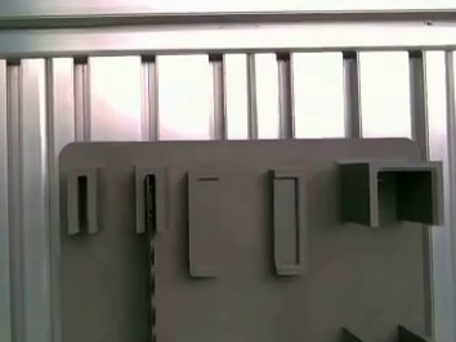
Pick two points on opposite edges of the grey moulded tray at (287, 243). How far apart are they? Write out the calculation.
Real span ≈ 20.9 cm
Edge pixels: (63, 302), (425, 295)
Span in pixels = √((425 − 63)² + (302 − 295)²) = 362 px
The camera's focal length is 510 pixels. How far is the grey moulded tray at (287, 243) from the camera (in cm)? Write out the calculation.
Distance = focal length × real span / span in pixels = 510 × 20.9 / 362 = 29.4 cm
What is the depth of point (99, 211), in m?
0.280
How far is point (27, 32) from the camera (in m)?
0.301
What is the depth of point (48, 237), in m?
0.297
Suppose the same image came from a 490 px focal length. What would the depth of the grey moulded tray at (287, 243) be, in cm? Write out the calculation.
Distance = focal length × real span / span in pixels = 490 × 20.9 / 362 = 28.3 cm
